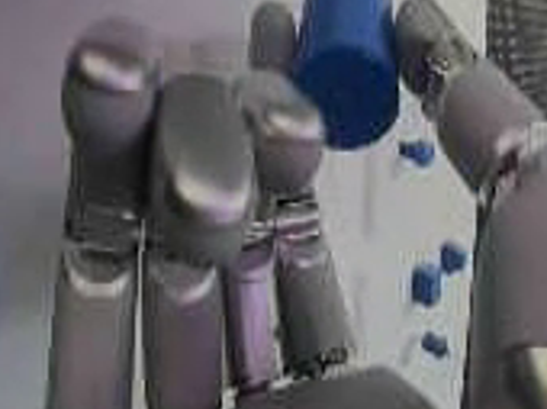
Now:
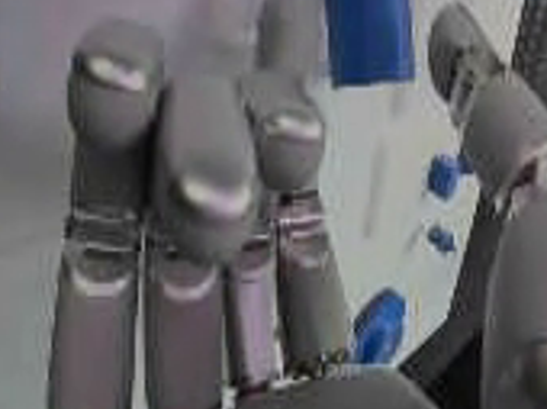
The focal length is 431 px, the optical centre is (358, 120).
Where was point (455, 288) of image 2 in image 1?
[461, 385]
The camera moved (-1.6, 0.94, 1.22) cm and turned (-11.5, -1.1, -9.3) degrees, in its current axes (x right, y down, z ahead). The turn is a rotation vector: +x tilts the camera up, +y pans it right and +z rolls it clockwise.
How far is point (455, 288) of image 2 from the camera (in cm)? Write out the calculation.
In image 1: (461, 385)
Lens distortion: too large to triangulate
Depth ≈ 42.0 cm
